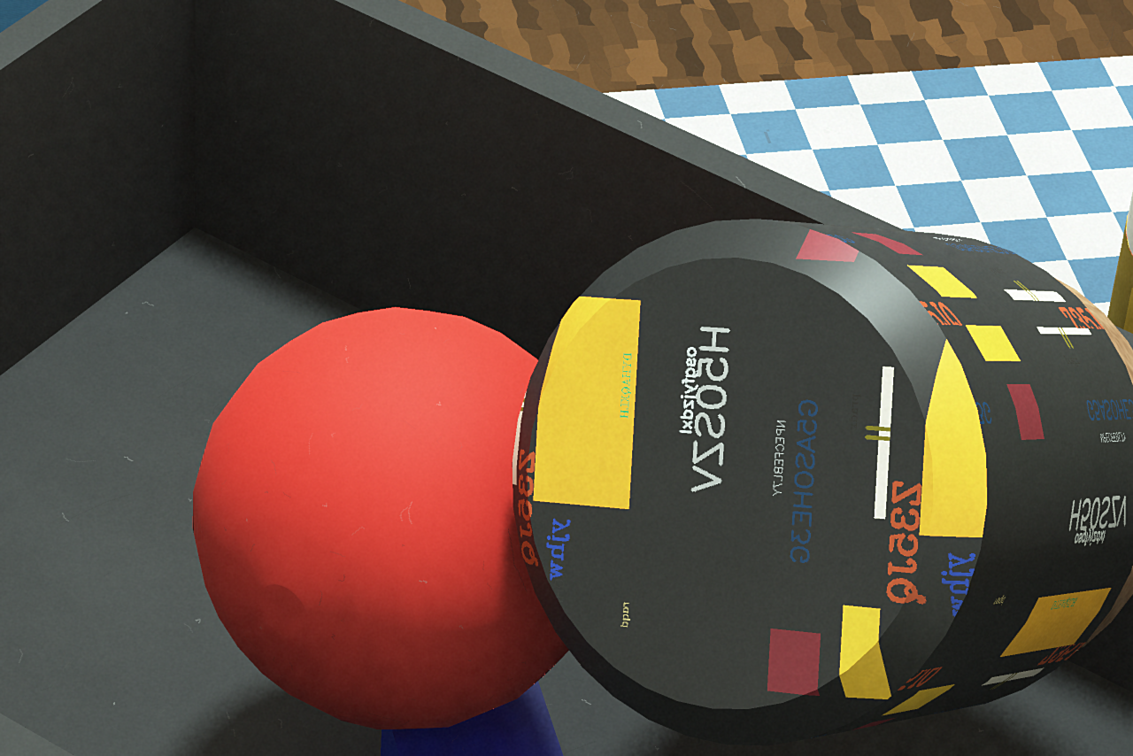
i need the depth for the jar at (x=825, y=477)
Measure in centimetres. I'd say 58.0 cm.
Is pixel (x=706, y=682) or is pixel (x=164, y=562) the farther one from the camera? The more distant is pixel (x=164, y=562).
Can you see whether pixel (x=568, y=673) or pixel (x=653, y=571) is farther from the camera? I think pixel (x=568, y=673).
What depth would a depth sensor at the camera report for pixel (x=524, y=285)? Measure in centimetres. 75.7 cm.
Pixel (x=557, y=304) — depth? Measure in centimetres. The camera is 75.4 cm from pixel (x=557, y=304).
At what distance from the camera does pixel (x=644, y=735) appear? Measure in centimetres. That's 70.1 cm.
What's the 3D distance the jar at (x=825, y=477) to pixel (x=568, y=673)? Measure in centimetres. roughly 14.4 cm
